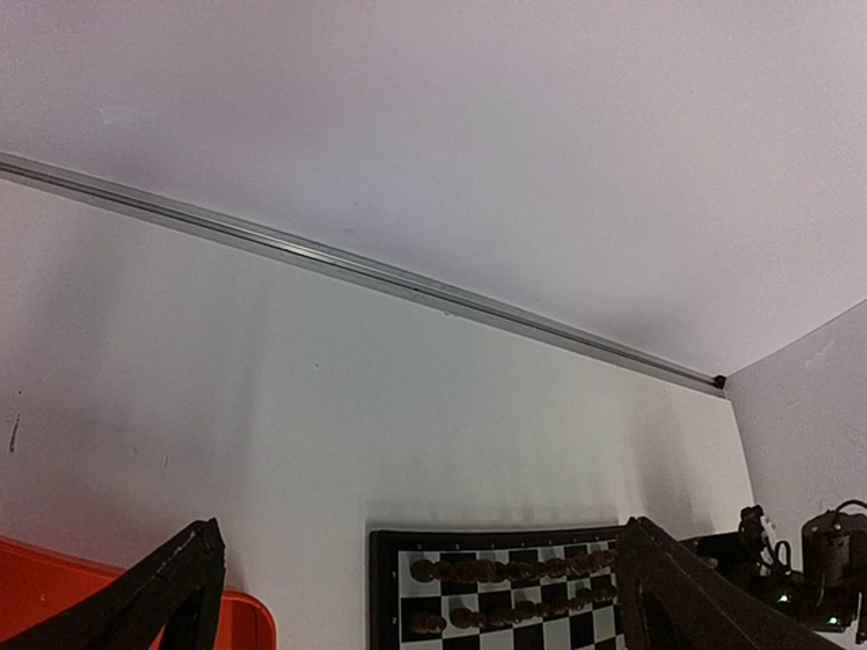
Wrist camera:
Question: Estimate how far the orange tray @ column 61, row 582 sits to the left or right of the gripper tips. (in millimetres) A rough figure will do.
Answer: left: 202 mm

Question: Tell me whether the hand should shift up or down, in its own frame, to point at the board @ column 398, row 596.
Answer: down

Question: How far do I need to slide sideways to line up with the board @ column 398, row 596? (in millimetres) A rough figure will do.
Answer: left: 15 mm

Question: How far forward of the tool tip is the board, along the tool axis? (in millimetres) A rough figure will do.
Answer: approximately 99 mm

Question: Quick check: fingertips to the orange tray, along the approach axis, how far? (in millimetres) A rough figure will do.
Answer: approximately 30 mm

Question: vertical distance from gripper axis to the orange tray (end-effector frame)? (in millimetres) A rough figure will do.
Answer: down: 123 mm

